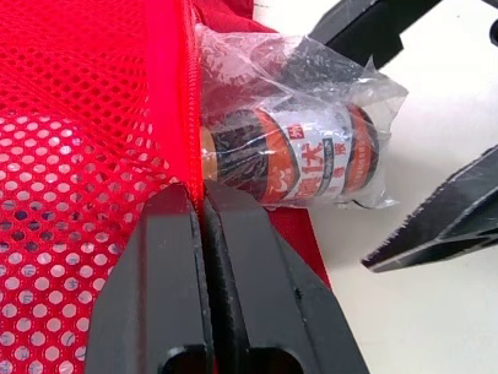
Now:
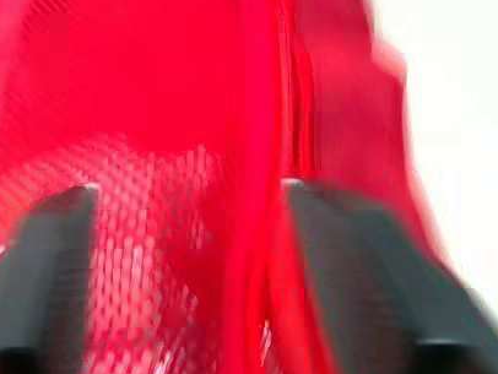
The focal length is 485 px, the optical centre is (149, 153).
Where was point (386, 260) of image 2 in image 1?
on the gripper
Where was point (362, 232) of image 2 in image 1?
on the gripper
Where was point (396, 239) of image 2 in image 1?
on the gripper
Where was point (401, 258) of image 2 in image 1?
on the gripper
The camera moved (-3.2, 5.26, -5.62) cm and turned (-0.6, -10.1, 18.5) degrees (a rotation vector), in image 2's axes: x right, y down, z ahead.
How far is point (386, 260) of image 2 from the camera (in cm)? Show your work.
Same point in image 1: it moves with the camera, so can't triangulate
Depth ≈ 6.8 cm
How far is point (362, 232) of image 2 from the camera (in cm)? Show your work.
Same point in image 1: it moves with the camera, so can't triangulate
Depth ≈ 7.2 cm
